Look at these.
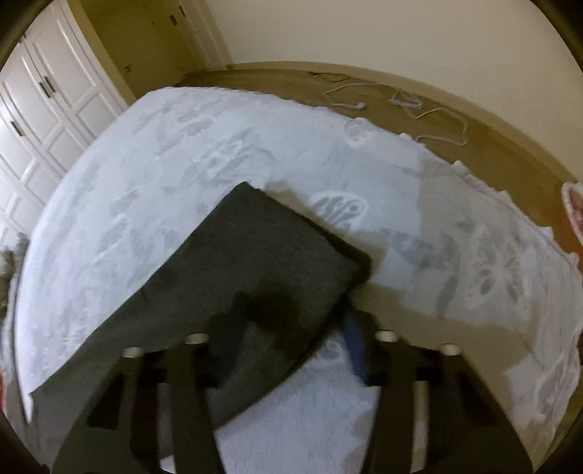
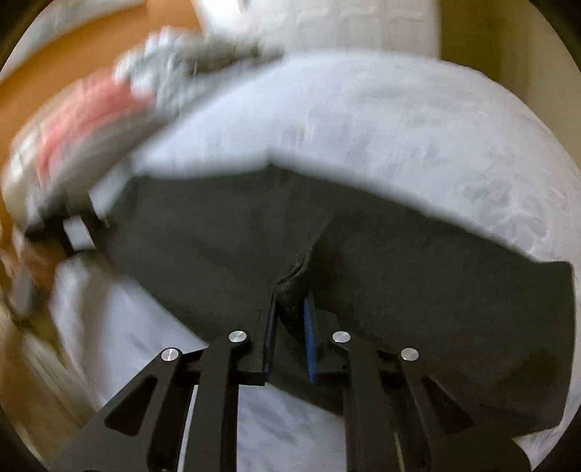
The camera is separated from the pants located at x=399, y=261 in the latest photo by seventeen centimetres.
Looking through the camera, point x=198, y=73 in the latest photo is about ninety-one centimetres away.
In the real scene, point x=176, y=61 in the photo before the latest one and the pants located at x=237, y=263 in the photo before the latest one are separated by four hundred thirty-three centimetres, point to point.
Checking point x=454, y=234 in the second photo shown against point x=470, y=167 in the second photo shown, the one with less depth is point x=454, y=234 in the second photo shown.
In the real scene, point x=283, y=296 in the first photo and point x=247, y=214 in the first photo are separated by seven centimetres, point to point.
